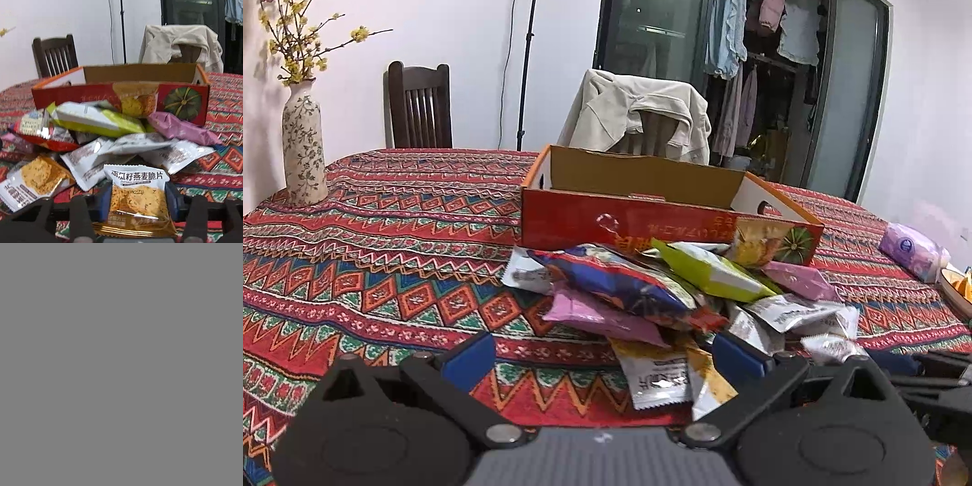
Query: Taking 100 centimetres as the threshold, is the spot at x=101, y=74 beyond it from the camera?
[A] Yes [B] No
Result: [B]
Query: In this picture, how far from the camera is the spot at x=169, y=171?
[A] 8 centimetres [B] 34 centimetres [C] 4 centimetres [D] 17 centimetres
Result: [D]
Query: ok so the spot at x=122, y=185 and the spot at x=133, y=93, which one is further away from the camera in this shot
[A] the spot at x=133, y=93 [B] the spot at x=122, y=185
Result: [A]
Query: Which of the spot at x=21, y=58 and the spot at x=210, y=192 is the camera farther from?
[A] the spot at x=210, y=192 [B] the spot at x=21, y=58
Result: [B]
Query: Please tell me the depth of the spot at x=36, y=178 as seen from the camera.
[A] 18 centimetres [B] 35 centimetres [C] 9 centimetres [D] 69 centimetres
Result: [A]
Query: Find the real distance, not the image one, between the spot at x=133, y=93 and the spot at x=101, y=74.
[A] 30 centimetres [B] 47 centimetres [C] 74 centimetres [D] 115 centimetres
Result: [A]
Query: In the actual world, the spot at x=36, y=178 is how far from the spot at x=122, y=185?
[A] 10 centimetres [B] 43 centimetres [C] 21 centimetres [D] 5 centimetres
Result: [A]
